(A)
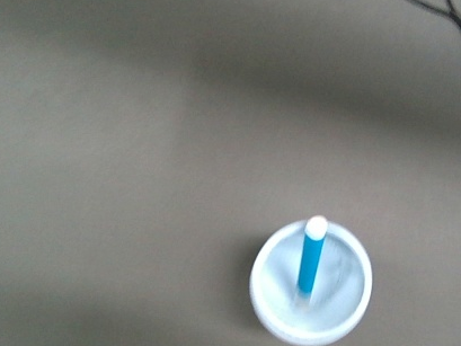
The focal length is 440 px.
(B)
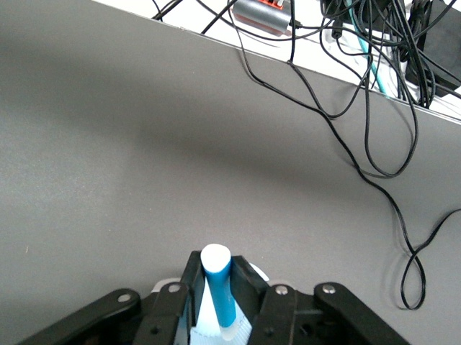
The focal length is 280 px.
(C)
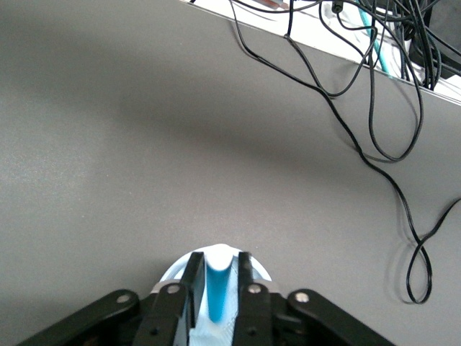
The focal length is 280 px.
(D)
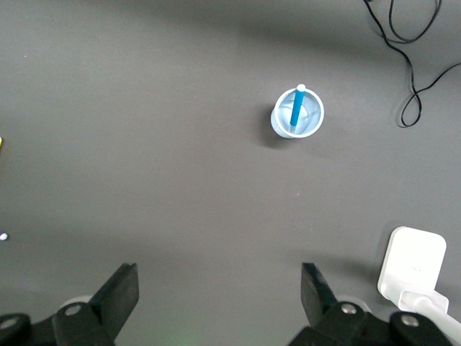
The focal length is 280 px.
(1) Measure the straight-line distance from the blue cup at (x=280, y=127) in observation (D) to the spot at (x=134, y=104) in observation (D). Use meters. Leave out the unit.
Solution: 0.323
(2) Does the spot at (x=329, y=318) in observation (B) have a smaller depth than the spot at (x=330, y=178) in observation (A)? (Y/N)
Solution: Y
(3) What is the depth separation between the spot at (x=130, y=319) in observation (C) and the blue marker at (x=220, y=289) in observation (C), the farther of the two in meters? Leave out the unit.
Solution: 0.094
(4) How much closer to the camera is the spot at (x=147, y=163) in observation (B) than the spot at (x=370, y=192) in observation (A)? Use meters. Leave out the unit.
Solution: 0.070
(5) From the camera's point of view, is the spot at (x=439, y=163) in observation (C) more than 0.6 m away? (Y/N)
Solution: N
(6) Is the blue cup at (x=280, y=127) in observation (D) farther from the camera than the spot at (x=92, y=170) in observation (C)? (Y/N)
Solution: Y
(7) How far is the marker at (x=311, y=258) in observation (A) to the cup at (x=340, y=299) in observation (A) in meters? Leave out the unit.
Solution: 0.077
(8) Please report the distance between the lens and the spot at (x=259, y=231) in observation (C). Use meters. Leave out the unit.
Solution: 0.313
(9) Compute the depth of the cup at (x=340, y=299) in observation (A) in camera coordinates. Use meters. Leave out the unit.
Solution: 0.366
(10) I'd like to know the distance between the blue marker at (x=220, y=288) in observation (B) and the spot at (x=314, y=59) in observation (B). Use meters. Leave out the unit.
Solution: 0.412
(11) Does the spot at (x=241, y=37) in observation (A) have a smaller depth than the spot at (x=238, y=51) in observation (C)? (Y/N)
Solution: N
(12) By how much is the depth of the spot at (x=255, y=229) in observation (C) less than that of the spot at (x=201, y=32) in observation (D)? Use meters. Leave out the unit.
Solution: 0.280
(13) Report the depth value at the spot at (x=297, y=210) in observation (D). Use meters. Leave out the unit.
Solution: 0.619
